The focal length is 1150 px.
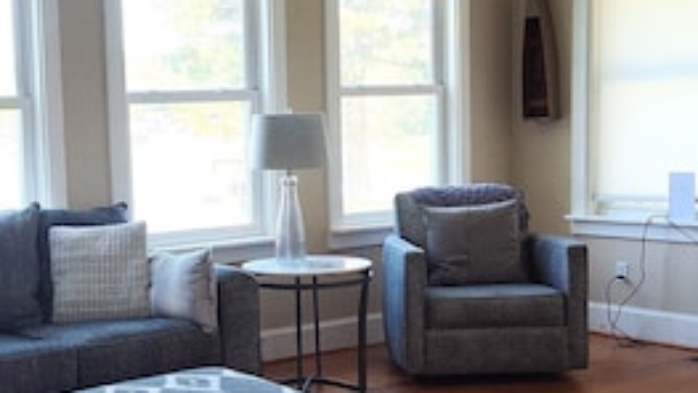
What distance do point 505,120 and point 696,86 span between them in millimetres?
1154

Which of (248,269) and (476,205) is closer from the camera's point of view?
(248,269)

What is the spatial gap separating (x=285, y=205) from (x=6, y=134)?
4.27 feet

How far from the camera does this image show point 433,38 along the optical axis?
6648mm

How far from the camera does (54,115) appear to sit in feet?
16.7

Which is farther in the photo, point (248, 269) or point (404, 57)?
point (404, 57)

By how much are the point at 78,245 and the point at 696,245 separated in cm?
324

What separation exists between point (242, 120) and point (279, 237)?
2.75 feet

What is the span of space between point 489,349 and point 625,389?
0.60m

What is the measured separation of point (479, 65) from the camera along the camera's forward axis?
674 cm

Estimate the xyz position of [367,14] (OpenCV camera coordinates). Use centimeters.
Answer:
(9, -98, 631)

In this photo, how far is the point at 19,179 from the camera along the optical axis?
5.06 metres

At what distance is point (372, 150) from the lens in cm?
639

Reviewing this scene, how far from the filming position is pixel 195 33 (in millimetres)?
5633

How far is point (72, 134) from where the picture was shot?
5.17 meters

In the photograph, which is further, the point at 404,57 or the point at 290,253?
the point at 404,57

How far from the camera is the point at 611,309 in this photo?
6.55 m

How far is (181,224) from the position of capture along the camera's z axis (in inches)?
221

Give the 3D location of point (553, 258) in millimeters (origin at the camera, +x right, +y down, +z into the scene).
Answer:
(939, 295, 5571)

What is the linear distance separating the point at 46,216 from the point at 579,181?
3159 millimetres

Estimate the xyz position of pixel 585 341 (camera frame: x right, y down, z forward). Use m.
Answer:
(1.06, 0.66, 5.44)
